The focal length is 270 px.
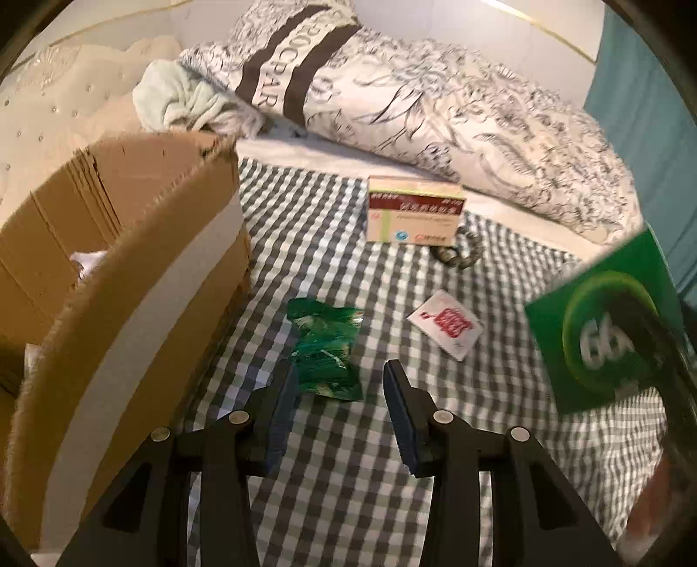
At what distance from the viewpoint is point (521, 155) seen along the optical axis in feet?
1.054

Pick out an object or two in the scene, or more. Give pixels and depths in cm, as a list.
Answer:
- green wrapper (327, 349): 19.1 cm
- checked cloth (348, 479): 16.0 cm

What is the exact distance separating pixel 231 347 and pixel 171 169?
0.155 meters

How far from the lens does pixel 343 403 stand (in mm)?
192

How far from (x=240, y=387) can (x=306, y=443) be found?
0.066 meters

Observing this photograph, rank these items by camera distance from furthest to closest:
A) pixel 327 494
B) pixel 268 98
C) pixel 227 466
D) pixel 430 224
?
pixel 268 98 → pixel 430 224 → pixel 327 494 → pixel 227 466

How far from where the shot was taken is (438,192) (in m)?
0.244

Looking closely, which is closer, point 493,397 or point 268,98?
point 493,397

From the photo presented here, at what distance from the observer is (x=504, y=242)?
33.7 cm

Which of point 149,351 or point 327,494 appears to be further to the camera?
point 327,494

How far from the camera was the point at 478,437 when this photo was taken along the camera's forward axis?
66 mm

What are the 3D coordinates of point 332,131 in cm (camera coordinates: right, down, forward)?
(-1.0, -26.7, 37.0)

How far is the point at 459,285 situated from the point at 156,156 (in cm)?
32.1

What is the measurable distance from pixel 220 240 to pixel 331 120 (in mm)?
307

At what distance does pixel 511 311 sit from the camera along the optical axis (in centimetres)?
26.1

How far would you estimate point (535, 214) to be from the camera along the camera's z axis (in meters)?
0.408

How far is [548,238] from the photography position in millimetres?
365

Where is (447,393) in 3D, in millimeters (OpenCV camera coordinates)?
(90, 78, 200)
